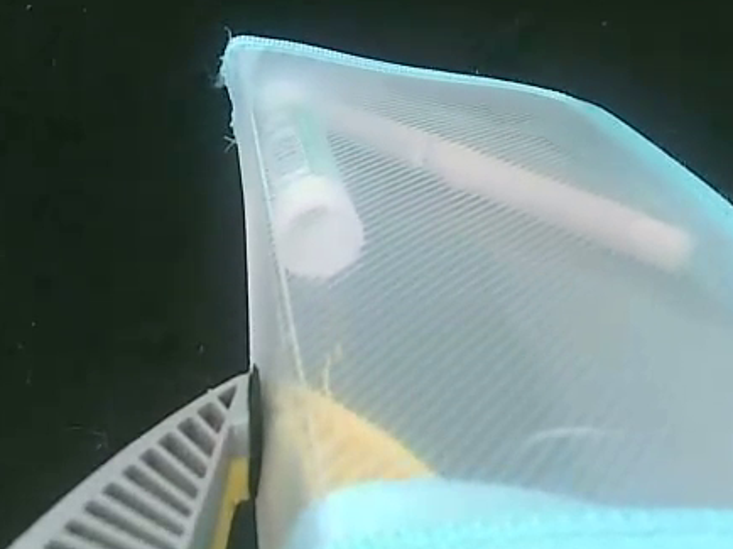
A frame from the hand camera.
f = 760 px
nearest pick (the spot at pixel (48,233), the short white tube at (306,201)) = the short white tube at (306,201)
less depth (the spot at pixel (583,325) vs the long white pen at (526,195)) = the spot at pixel (583,325)
depth of the spot at pixel (213,141) = 11 inches
camera depth of the spot at pixel (97,289) = 10 inches
camera range to the spot at pixel (460,230) = 9 inches
sensor-to-spot at pixel (124,46) distance = 11 inches
straight-line distance the long white pen at (526,195) to the short white tube at (306,201) = 3 inches
the spot at pixel (348,43) depth (from camera) = 12 inches
